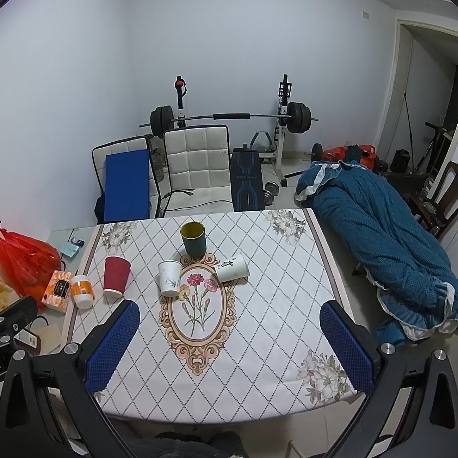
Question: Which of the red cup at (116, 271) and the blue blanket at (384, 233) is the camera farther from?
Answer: blue blanket

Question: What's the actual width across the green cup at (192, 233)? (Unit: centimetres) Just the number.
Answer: 6.7

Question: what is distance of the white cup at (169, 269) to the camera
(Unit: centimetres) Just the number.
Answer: 61.4

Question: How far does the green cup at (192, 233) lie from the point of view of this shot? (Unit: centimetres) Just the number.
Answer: 68.4

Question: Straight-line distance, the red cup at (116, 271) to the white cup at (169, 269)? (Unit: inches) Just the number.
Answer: 6.9

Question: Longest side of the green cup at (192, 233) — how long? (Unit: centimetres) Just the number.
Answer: 12.2

